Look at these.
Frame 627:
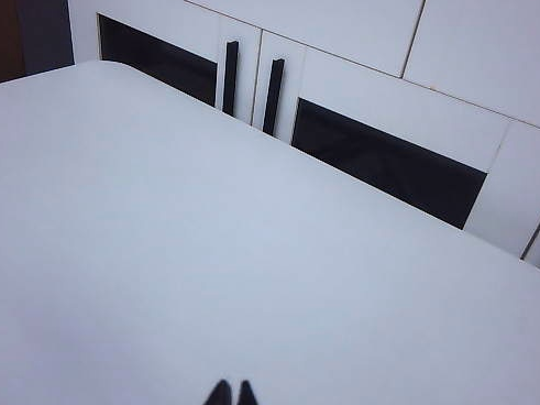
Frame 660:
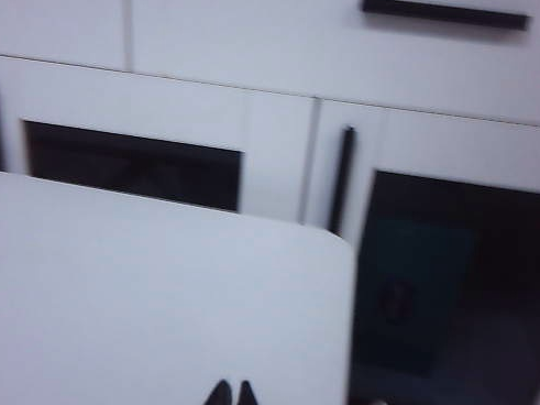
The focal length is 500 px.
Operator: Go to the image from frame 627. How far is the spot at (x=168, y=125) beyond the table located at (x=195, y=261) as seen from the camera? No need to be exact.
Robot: 19 centimeters
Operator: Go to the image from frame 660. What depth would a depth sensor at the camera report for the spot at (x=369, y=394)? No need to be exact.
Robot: 68 centimeters
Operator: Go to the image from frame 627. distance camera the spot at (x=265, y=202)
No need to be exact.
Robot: 54 centimeters
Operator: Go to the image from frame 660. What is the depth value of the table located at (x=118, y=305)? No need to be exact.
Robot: 37 centimeters
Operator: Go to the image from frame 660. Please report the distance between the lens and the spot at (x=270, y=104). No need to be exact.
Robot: 52 centimeters
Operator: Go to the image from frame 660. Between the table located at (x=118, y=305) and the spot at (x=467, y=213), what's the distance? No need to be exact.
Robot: 37 centimeters
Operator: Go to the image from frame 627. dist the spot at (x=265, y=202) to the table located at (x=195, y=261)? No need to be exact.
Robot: 12 centimeters
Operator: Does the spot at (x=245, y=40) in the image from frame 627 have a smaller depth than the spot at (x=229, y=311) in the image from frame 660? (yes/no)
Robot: no
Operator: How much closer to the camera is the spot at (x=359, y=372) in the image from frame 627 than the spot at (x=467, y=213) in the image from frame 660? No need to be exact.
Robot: 16 centimeters
